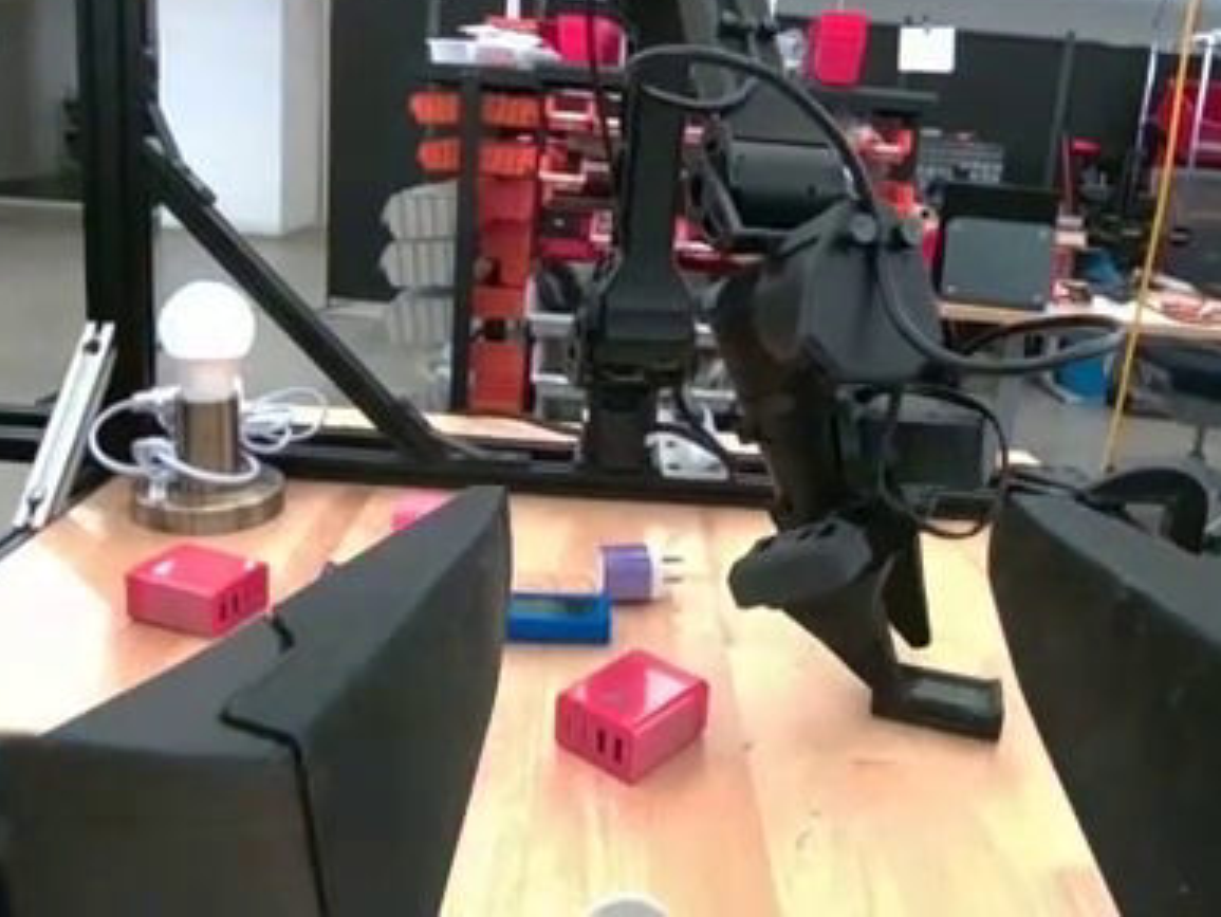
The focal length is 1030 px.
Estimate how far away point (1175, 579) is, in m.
0.08
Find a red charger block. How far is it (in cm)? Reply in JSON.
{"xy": [632, 709], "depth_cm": 44.2}
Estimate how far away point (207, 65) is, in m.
5.09
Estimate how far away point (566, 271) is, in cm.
269.4
